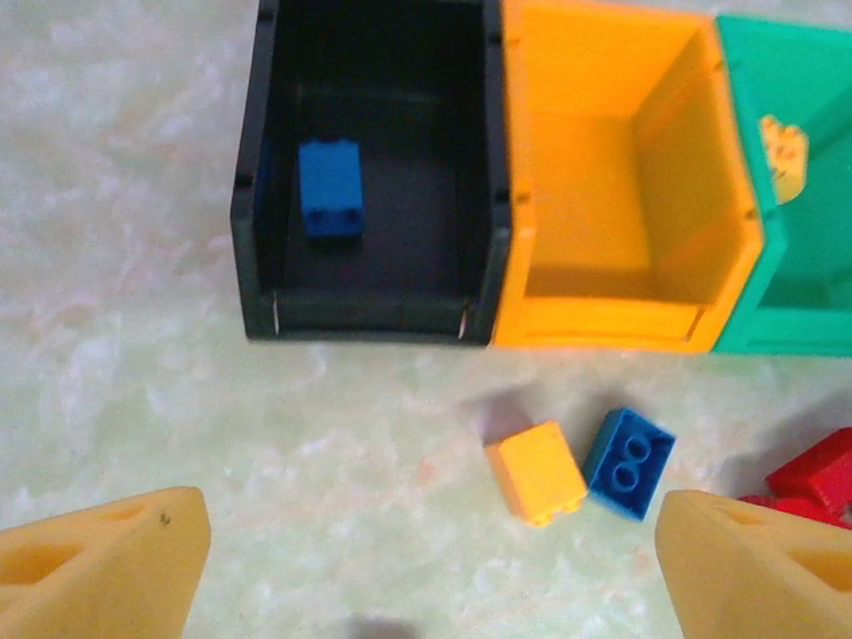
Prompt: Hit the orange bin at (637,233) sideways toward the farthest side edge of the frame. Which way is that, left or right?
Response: Left

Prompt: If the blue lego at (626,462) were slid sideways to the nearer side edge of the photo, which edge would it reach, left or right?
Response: Right

